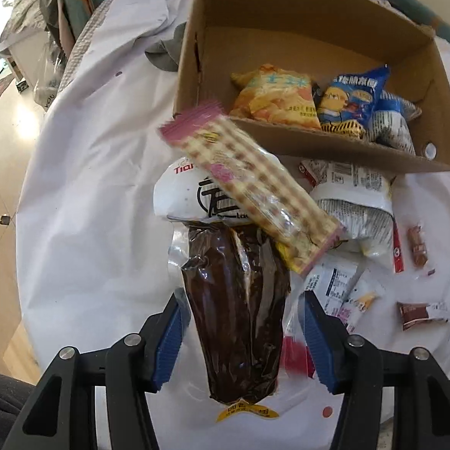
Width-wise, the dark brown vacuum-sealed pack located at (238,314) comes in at 3.8 cm.
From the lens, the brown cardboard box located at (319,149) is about 17.5 cm away.
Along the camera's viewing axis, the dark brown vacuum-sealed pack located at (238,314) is 9.2 cm out.
